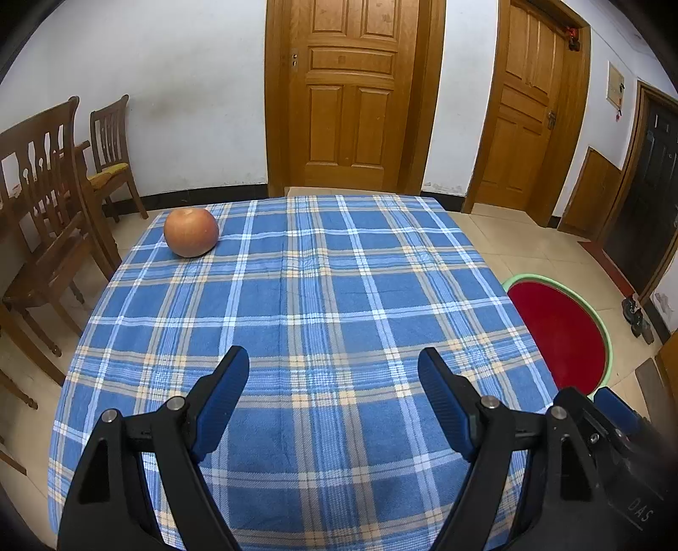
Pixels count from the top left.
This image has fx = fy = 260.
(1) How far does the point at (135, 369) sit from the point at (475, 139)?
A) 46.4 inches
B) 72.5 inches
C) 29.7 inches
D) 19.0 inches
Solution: B
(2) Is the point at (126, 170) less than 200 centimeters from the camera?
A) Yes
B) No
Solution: A
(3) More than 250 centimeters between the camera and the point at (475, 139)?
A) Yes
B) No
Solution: B
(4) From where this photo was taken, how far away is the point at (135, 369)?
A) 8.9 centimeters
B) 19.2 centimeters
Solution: B
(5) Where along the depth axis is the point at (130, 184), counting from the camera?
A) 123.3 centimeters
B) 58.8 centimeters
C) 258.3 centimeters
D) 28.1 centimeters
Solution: A
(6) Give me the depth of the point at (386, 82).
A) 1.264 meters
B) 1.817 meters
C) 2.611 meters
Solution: A
